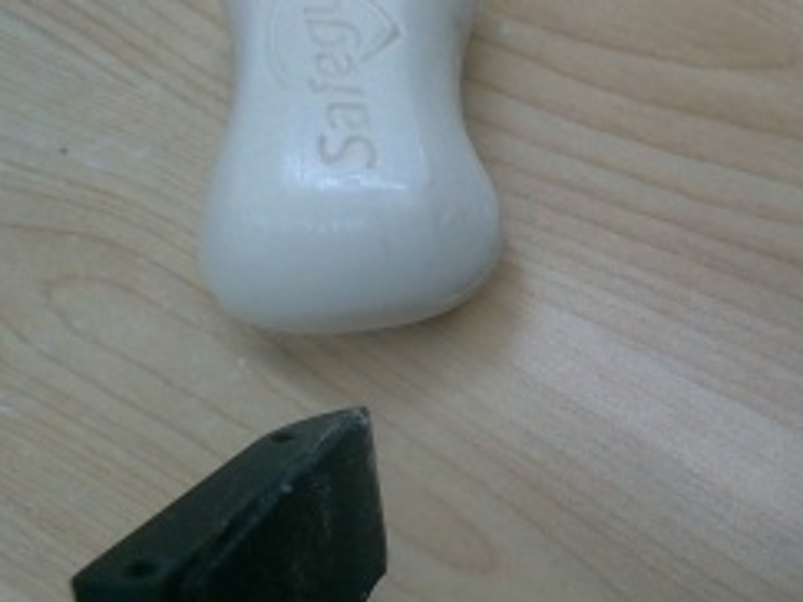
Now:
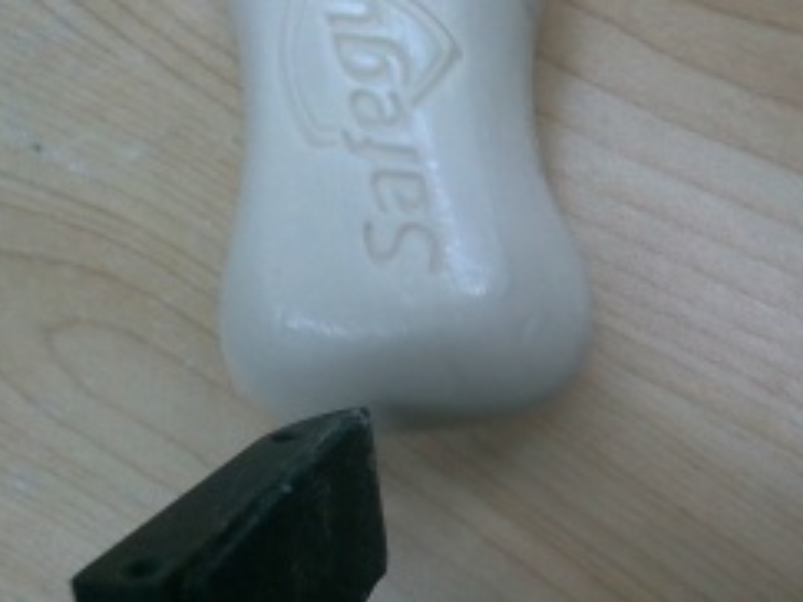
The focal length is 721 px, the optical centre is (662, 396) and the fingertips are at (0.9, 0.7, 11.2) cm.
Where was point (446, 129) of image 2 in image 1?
[386, 77]
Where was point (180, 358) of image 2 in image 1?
[159, 303]
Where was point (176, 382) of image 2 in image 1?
[154, 321]
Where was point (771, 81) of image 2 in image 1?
[651, 92]
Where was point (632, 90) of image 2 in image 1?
[543, 101]
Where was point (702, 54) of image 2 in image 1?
[597, 75]
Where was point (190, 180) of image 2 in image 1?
[185, 171]
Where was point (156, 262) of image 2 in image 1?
[149, 231]
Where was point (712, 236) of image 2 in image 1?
[609, 198]
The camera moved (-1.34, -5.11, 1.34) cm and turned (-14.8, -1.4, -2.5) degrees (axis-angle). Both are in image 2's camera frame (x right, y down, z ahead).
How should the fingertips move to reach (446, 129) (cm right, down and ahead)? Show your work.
In image 1: (386, 77)
Lens distortion: small
With the camera's turn undone = (386, 77) rotated by (14.8, 1.4, 2.5) degrees = (381, -190)
Shift in y = -190 - 129 = -319 px
Pixels from centre = -190 - 396 = -586 px
Depth = (focal length * move down - pixels from centre * move ahead) / shift = (721 * (-5.11) - (-586) * 1.34) / (-319) = (-3684.31 - (-785.24)) / (-319) = -2899.07 / (-319) = 9.1 cm
Right of the camera = (x - centre x) * depth / focal length = (446 - 662) * 9.1 / 721 = -2.7 cm
Down from the camera = (y - centre y) * depth / focal length = (129 - 396) * 9.1 / 721 = -3.4 cm
From the fingertips = (right, down, depth) - fingertips = (-2.7, -3.4, 9.1) - (0.9, 0.7, 11.2) = (-3.6, -4.1, -2.1) cm
If I closed now, would that point be between the fingertips? no
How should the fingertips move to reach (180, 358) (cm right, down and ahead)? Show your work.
In image 1: (159, 303)
Lens distortion: small
With the camera's turn undone = (159, 303) rotated by (14.8, 1.4, 2.5) degrees = (158, 82)
Shift in y = 82 - 358 = -276 px
Pixels from centre = 82 - 396 = -314 px
Depth = (focal length * move down - pixels from centre * move ahead) / shift = (721 * (-5.11) - (-314) * 1.34) / (-276) = (-3684.31 - (-420.76)) / (-276) = -3263.55 / (-276) = 11.8 cm
Right of the camera = (x - centre x) * depth / focal length = (180 - 662) * 11.8 / 721 = -7.9 cm
Down from the camera = (y - centre y) * depth / focal length = (358 - 396) * 11.8 / 721 = -0.6 cm
From the fingertips = (right, down, depth) - fingertips = (-7.9, -0.6, 11.8) - (0.9, 0.7, 11.2) = (-8.8, -1.3, 0.6) cm
If I closed now, would that point be between the fingertips? no
